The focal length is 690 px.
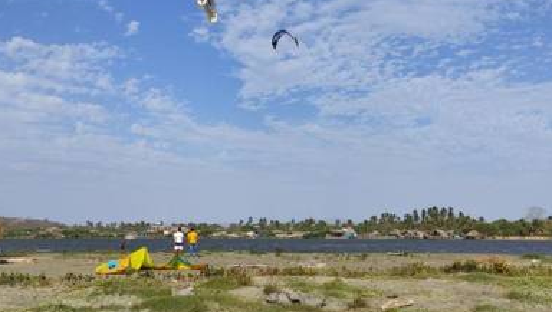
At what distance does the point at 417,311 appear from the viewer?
1824 centimetres

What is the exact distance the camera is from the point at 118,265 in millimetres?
29784

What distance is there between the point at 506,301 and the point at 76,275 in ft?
56.8

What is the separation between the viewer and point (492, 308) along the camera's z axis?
1880 cm

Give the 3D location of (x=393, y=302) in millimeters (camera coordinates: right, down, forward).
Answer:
(3322, 4149, 19425)

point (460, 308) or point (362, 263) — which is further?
point (362, 263)

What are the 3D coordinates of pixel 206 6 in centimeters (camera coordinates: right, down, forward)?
(-224, -482, 2215)

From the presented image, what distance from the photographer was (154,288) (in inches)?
845

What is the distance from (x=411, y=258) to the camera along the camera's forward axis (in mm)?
50992

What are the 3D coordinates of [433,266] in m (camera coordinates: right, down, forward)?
(8.39, 5.89, 36.38)

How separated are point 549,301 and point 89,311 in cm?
1367

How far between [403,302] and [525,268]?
16568 mm

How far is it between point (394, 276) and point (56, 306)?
575 inches

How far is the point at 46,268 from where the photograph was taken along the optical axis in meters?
35.8

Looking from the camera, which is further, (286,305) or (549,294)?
(549,294)

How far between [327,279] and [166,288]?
23.3 feet

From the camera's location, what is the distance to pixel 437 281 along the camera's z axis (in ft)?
86.6

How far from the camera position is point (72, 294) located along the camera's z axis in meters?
21.5

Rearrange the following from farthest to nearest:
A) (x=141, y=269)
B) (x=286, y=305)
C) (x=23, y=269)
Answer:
(x=23, y=269)
(x=141, y=269)
(x=286, y=305)

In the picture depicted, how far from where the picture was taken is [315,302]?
19060mm

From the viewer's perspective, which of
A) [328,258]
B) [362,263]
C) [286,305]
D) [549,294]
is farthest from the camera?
[328,258]

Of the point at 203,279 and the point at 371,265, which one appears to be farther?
the point at 371,265

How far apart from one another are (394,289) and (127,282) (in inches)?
350
